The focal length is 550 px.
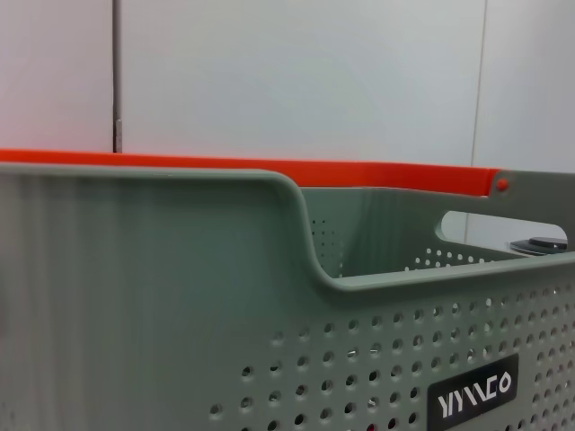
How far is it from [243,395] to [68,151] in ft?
0.872

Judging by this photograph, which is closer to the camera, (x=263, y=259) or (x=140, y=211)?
(x=140, y=211)

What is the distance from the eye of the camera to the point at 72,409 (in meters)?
0.157

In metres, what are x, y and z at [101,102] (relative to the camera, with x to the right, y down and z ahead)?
(-0.130, -0.084, 0.395)

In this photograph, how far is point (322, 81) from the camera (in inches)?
19.53

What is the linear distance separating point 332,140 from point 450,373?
32.1cm

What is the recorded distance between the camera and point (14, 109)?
370 mm

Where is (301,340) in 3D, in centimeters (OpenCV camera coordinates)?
(0.7, 4.1, 18.2)

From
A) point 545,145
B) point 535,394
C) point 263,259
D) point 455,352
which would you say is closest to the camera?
point 263,259

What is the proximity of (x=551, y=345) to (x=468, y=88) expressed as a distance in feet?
1.321

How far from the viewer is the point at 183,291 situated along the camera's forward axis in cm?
16.0

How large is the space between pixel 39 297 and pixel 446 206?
376mm

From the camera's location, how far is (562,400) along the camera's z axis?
0.909ft

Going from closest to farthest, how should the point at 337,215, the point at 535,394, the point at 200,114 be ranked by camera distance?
1. the point at 535,394
2. the point at 200,114
3. the point at 337,215

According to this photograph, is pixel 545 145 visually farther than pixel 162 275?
Yes

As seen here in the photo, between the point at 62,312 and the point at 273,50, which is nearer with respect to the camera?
the point at 62,312

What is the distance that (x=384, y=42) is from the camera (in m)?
0.528

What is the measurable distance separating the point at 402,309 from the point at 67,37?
0.996ft

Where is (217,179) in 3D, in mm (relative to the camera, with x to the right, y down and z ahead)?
(-18, -11, 154)

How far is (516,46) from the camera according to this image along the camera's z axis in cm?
63.4

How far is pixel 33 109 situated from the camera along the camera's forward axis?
1.229ft

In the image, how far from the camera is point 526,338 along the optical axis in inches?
9.77

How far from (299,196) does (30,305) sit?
83mm
